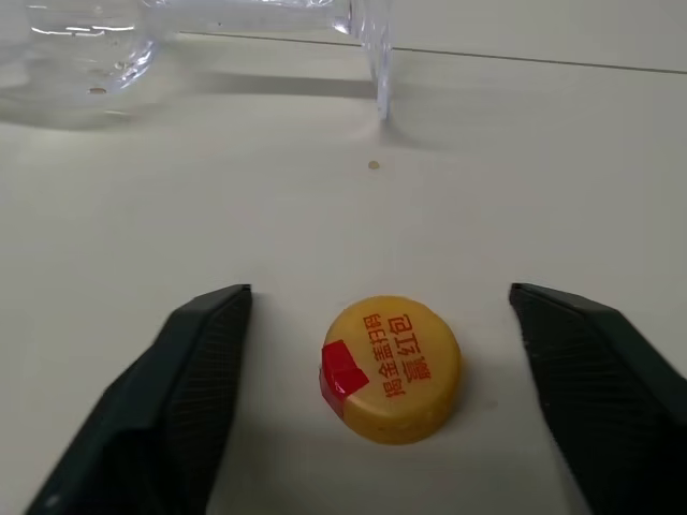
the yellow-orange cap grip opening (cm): 2.9
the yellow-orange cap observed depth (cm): 8.7
